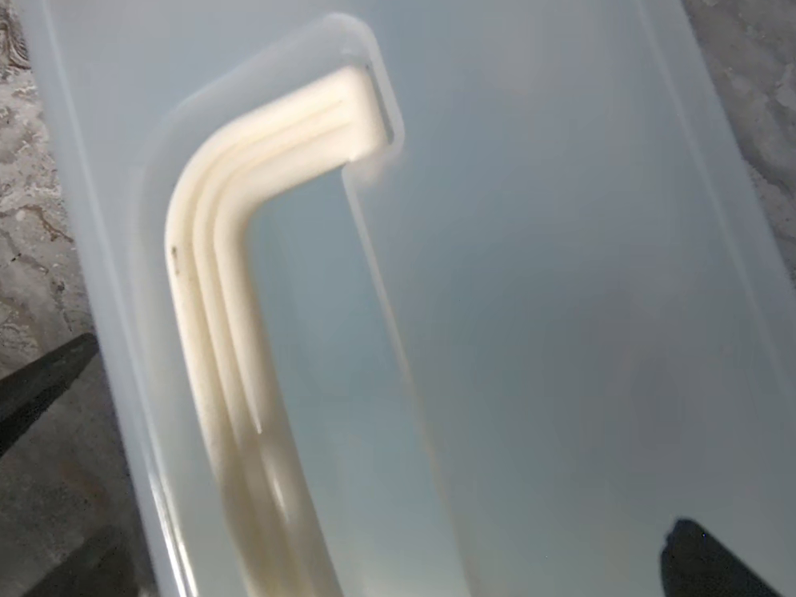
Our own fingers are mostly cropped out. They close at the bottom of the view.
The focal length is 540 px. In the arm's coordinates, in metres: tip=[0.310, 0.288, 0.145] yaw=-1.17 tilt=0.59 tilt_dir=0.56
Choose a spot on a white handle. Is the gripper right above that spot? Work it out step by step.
White handle: at (316, 130)
Spot straight below the gripper: (442, 423)
Error right in the picture ≈ -0.021 m
Error up in the picture ≈ 0.078 m
Picture right, in the arm's axes = (cos(yaw), sin(yaw)) = (cos(-1.17), sin(-1.17)) = (0.390, -0.921)
Picture up, in the arm's axes = (-sin(yaw), cos(yaw)) = (0.921, 0.390)
Move = error right · picture right + error up · picture up = -0.021 · (0.390, -0.921) + 0.078 · (0.921, 0.390) = (0.064, 0.050) m
Target = tip + move = (0.310, 0.288) + (0.064, 0.050) = (0.374, 0.338) m
Distance to move = √(0.064² + 0.050²) = 0.081 m
Lined up (within 0.02 m)? 0.081 ≥ 0.02, so no
